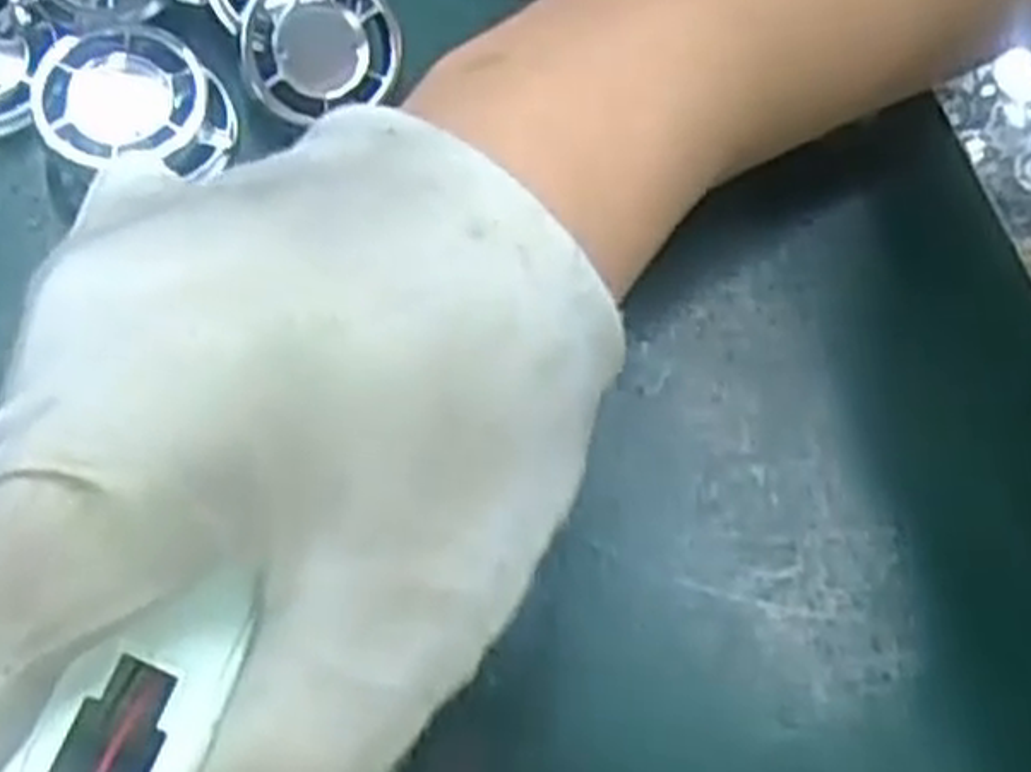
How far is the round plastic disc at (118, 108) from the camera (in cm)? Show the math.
Edges: (30, 98), (207, 98)
Physical size: about 4.0 cm
Apparent size = 207 - 30 = 177 px
Focal length: about 1350 px
Distance from the camera = focal length * physical size / apparent size = 1350 * 4.0 / 177 = 30.5 cm
